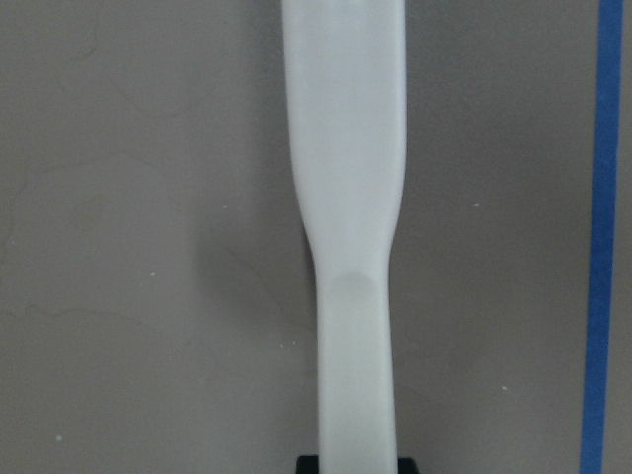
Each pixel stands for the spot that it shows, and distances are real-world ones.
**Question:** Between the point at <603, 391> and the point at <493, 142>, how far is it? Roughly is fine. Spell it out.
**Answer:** Twelve centimetres.

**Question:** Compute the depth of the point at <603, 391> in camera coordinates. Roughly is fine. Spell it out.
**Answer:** Twenty-one centimetres.

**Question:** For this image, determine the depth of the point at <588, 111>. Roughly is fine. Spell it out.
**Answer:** Twenty centimetres.

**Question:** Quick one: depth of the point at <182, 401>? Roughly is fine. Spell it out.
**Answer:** Twenty-two centimetres.

